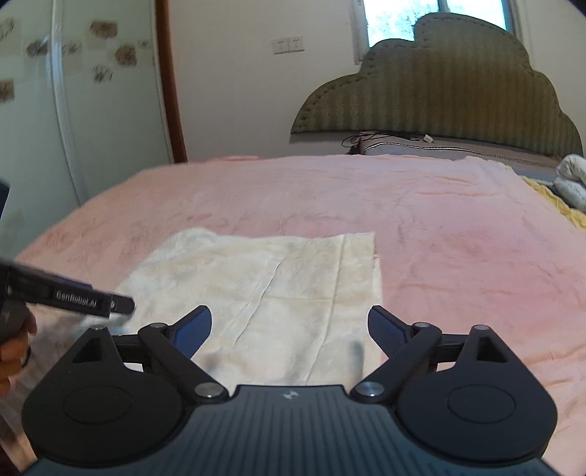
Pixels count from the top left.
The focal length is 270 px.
How far into the scene is pixel (102, 99), counting from the camera? Measure in centimetres. Round it. Leave out the unit. 95
Is the gap between the camera and pixel (363, 107) smaller than 200 centimetres? Yes or no? yes
Can you tell how much farther the camera is from pixel (429, 127) than from pixel (242, 185)? Measure in centimetres. Round it. Leave out the unit. 67
How far does the camera sit from pixel (303, 25)? Measure in centimetres. Round it. Leave out the unit. 117
what is distance of pixel (415, 136) to the camera
Measure in centimetres. Round it. Leave out the unit. 131
Using depth, how far is pixel (415, 136) from pixel (363, 107)? Measure in centimetres. Round it. Leave out the unit. 32
What is the distance between pixel (429, 127) and pixel (303, 25), measured point to point? Measure in centimetres. Round it. Leave out the unit. 92
Estimate depth: pixel (301, 213). Measure in centimetres. Round it. Leave out the unit. 48
